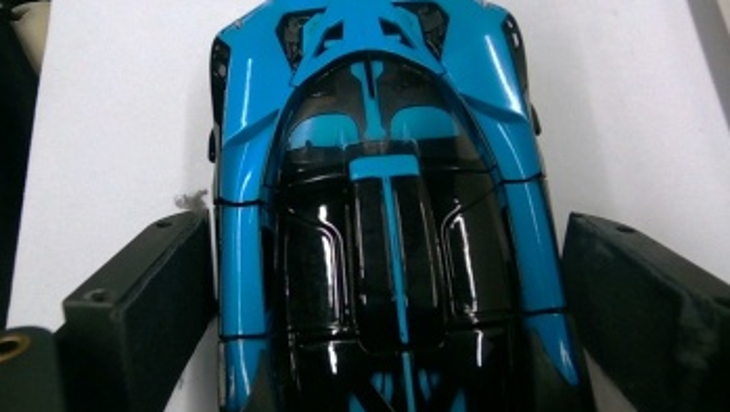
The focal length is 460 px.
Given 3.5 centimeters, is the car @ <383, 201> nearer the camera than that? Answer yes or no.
no
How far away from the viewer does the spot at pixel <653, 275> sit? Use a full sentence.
The estimated depth of the spot at pixel <653, 275> from the camera is 6.7 centimeters.
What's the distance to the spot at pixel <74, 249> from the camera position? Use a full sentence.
By my estimate, the spot at pixel <74, 249> is 10.7 centimeters from the camera.
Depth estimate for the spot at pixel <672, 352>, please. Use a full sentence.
The range from the camera to the spot at pixel <672, 352> is 6.5 centimeters.
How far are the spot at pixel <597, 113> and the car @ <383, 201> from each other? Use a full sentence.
Measured in 3D, the distance from the spot at pixel <597, 113> to the car @ <383, 201> is 8.0 centimeters.
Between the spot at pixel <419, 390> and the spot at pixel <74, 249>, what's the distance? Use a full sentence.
The actual distance between the spot at pixel <419, 390> and the spot at pixel <74, 249> is close to 9.1 centimeters.
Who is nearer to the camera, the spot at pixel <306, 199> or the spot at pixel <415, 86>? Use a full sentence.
In this photo, of the spot at pixel <306, 199> and the spot at pixel <415, 86>, the one closer to the camera is the spot at pixel <306, 199>.
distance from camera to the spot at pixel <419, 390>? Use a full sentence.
By my estimate, the spot at pixel <419, 390> is 6.3 centimeters from the camera.
